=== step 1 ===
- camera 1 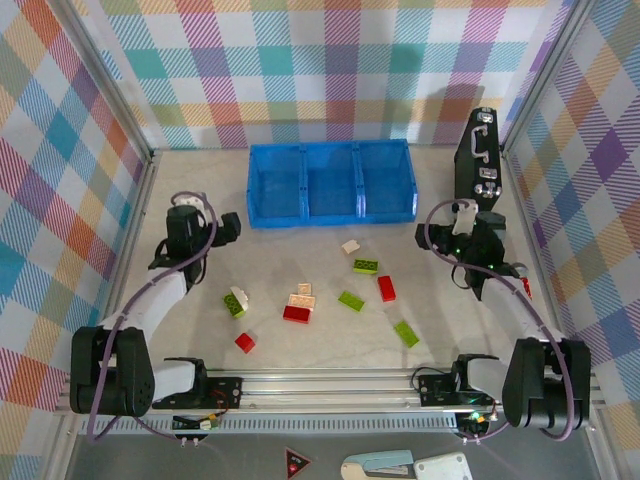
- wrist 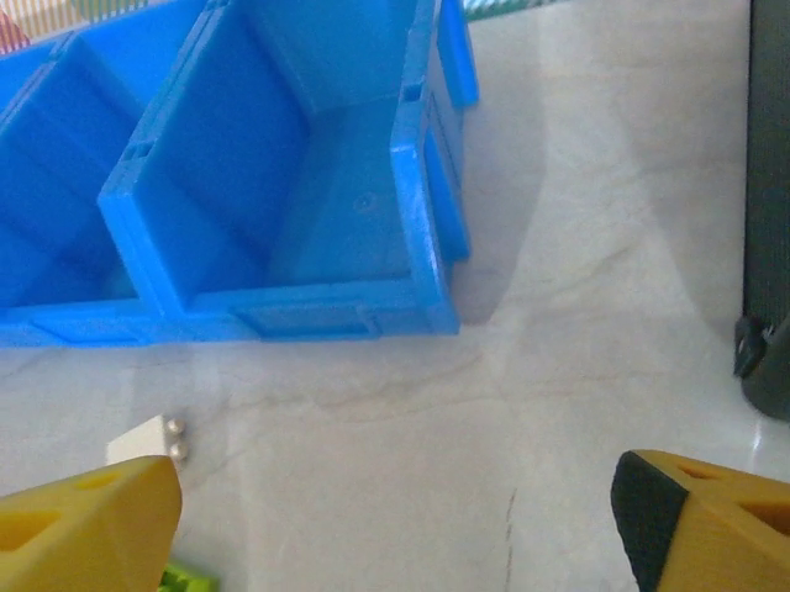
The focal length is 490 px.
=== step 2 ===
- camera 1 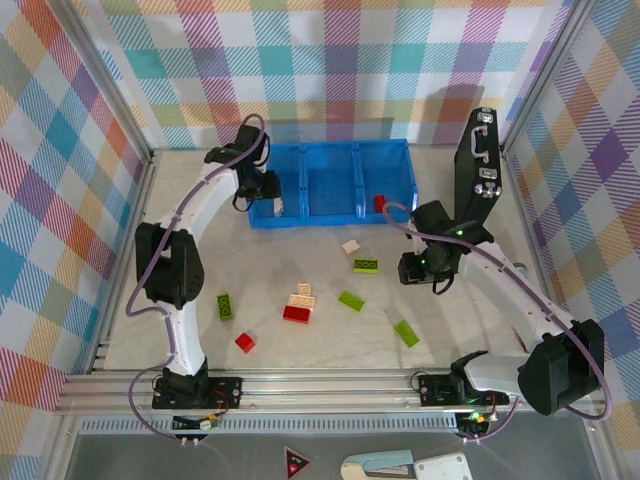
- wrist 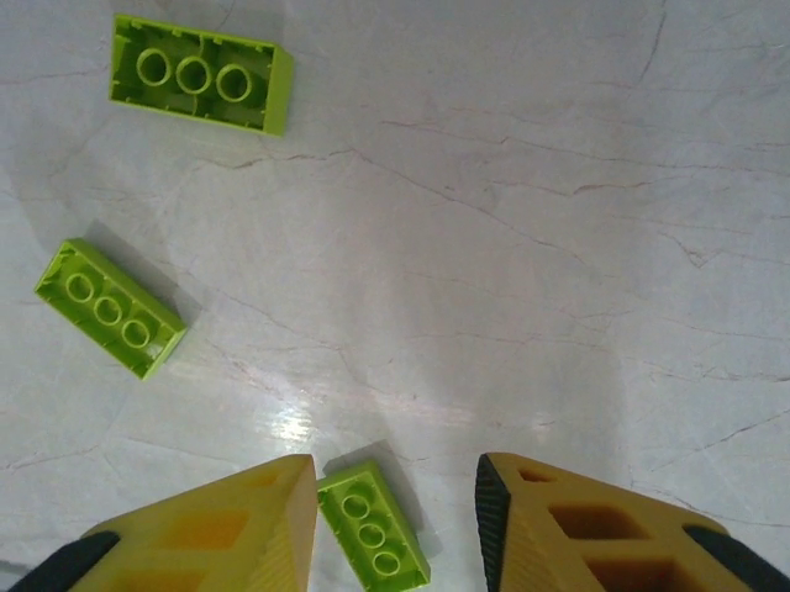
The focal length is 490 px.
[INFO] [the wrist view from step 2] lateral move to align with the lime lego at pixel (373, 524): 1 cm left
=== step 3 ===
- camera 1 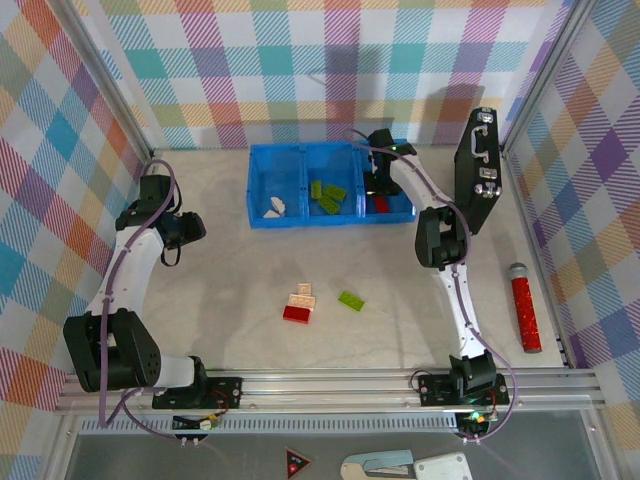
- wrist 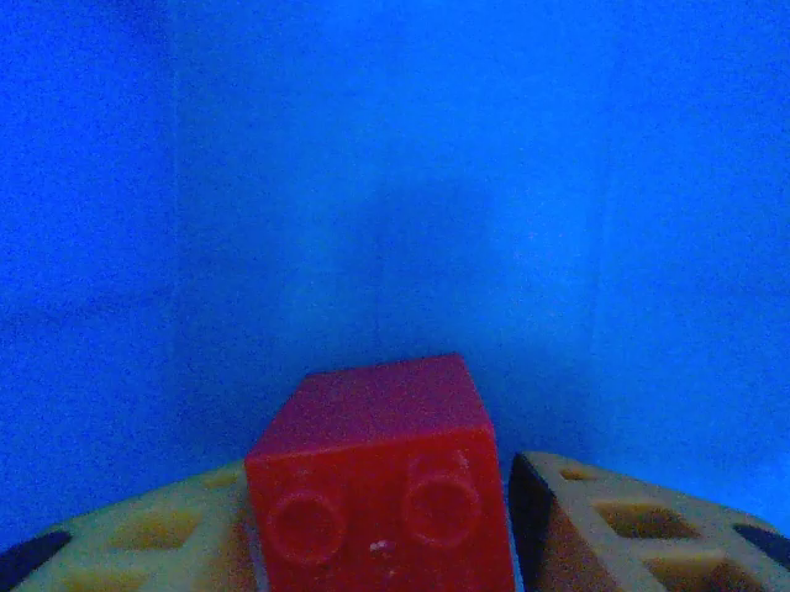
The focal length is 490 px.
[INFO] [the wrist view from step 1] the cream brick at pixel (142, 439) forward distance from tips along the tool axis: 14 cm
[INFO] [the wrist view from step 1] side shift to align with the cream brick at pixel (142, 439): 14 cm left
